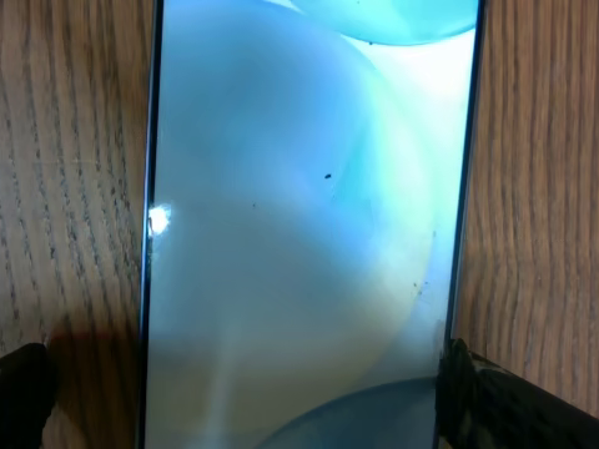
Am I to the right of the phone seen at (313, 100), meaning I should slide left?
no
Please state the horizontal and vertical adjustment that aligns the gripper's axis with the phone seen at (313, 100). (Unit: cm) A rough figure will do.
Shift 2 centimeters to the right and 6 centimeters up.
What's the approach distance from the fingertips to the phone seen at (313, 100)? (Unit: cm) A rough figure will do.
3 centimeters in the pointing direction.
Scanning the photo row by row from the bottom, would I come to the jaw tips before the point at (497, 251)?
Yes.
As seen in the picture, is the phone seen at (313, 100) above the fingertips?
Yes.
